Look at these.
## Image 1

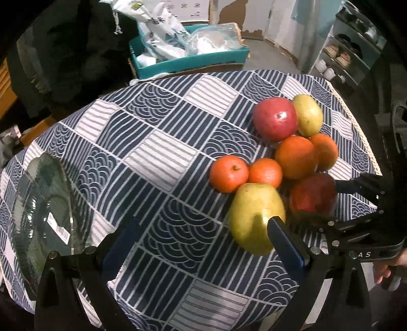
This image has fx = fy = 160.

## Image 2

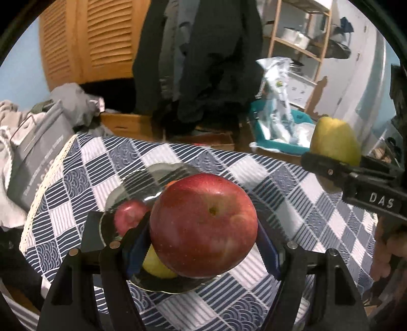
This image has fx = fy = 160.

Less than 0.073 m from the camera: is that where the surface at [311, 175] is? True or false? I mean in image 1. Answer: false
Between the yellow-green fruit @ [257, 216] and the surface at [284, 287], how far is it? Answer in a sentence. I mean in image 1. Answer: A straight line from the surface at [284, 287] to the yellow-green fruit @ [257, 216] would be 0.110 m long.
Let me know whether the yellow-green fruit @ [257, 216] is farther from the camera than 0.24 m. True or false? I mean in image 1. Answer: false
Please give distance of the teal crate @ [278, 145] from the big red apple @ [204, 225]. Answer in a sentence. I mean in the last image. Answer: As the crow flies, the teal crate @ [278, 145] to the big red apple @ [204, 225] is 0.505 m.
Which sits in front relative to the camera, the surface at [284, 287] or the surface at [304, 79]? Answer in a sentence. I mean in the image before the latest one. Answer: From the camera's viewpoint, the closer of the surface at [284, 287] and the surface at [304, 79] is the surface at [284, 287].
